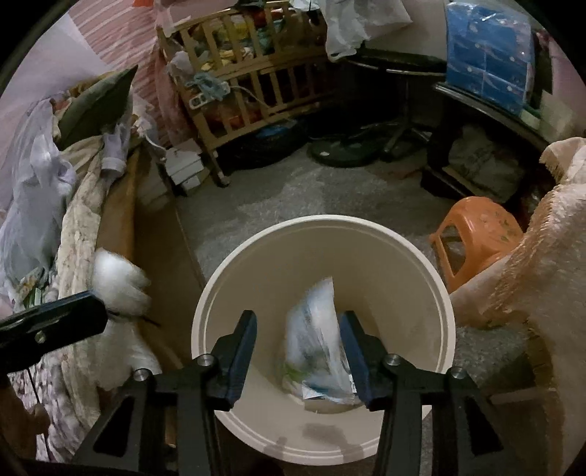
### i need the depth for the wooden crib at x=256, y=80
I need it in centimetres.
About 72.4 cm from the camera.

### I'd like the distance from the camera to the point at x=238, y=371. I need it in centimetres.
Its depth is about 8.1 cm.

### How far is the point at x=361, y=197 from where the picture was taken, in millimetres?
It's about 802 mm away.

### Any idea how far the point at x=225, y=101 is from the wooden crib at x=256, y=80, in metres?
I get 0.162 m.

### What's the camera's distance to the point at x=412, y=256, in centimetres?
Around 22.1 cm.

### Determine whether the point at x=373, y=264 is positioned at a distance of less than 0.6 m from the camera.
Yes

